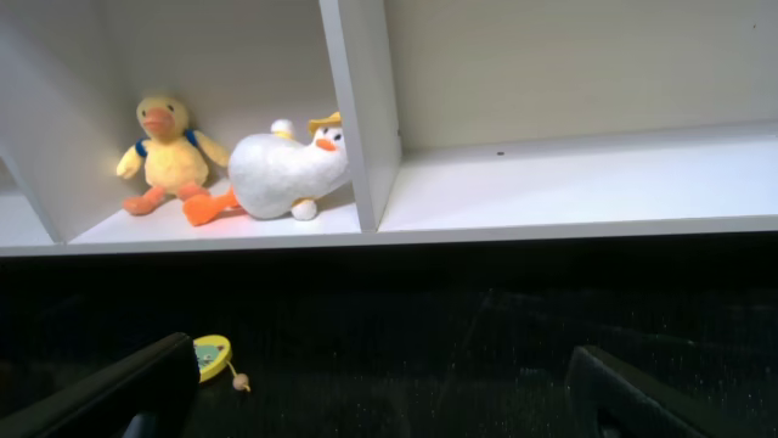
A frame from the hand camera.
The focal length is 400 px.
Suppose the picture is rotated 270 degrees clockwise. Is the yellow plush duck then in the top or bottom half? bottom
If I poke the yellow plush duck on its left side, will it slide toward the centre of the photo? yes
